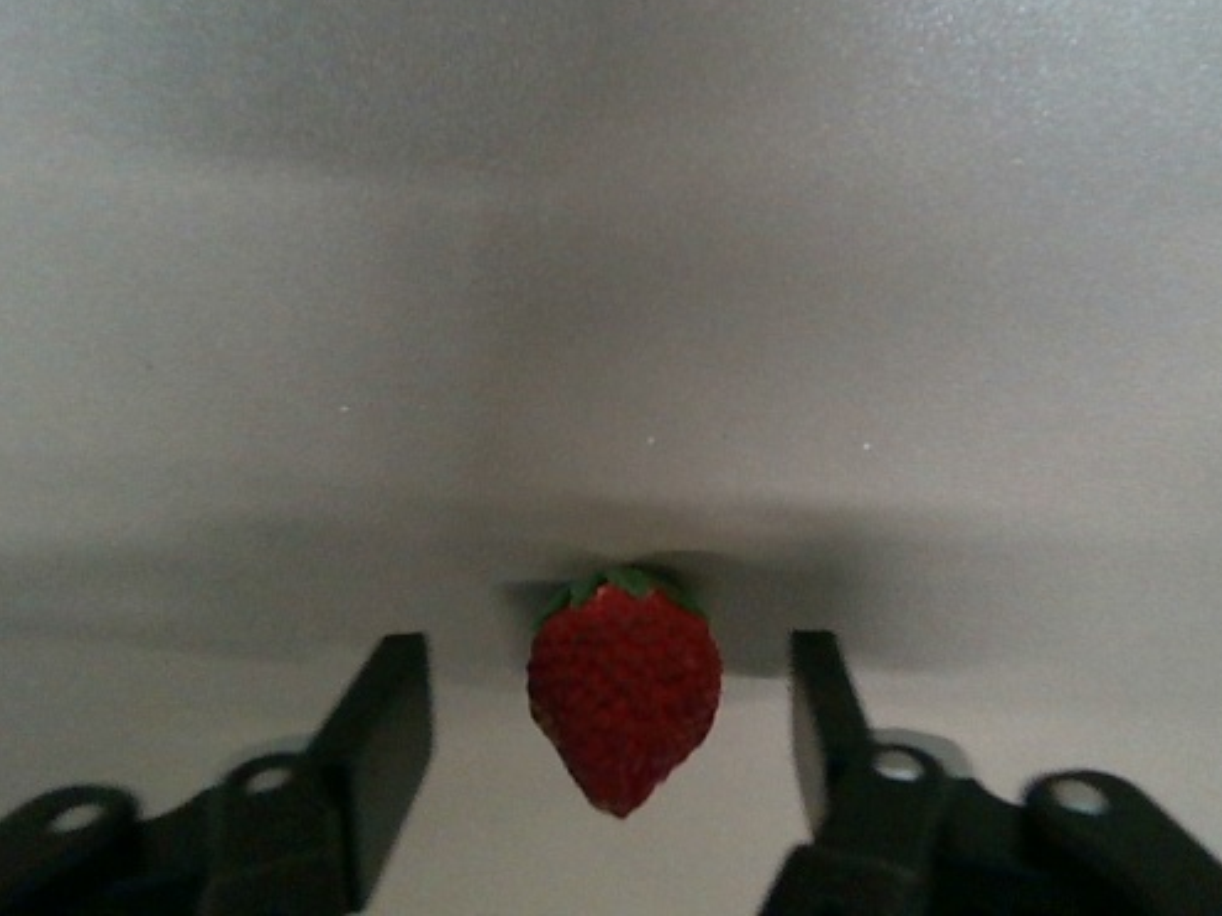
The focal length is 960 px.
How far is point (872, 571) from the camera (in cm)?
16.2
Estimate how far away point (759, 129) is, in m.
0.14
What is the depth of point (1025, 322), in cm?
14.5
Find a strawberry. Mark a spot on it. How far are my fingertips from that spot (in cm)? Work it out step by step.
Where the fingertips would meet: pixel (609, 675), depth ~ 16.4 cm
Strawberry: pixel (625, 657), depth ~ 14.7 cm
Ahead = object depth - fingertip depth = 14.7 - 16.4 = -1.7 cm
Right of the fingertips ~ 0.4 cm
Down from the fingertips ~ -0.9 cm
Straight-line distance = sqrt(ahead**2 + right**2 + down**2) = sqrt((-1.7)**2 + 0.4**2 + (-0.9)**2) = 2.0 cm
